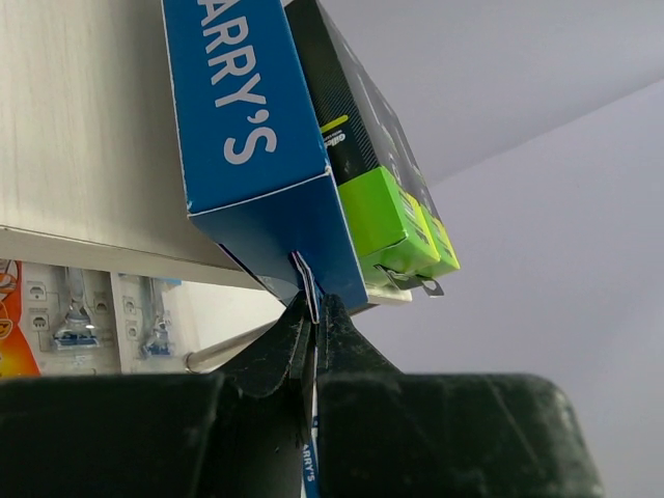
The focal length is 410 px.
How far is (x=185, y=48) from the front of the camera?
0.11 m

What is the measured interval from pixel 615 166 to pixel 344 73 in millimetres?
687

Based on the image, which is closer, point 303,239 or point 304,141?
point 304,141

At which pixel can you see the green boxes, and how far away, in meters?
[379,208], 0.219 meters

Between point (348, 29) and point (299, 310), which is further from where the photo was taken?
point (348, 29)

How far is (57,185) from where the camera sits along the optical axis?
10.3cm

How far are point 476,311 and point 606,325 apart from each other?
0.705 ft

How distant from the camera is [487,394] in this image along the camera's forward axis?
0.109ft

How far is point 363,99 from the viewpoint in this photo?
10.57 inches

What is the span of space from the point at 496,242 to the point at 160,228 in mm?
760

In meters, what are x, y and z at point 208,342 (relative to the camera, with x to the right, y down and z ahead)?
(-0.196, 0.136, 0.625)

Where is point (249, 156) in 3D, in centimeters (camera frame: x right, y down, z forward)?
(-2.1, -2.4, 9.8)

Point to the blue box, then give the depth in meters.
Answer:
(254, 135), 0.100 meters

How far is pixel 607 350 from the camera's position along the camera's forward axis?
2.246 ft

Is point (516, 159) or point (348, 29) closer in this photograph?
point (348, 29)

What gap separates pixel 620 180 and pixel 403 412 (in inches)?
33.86

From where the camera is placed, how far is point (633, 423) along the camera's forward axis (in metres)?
0.66

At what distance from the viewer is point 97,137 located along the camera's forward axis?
0.400 feet

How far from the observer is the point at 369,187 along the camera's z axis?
224 millimetres
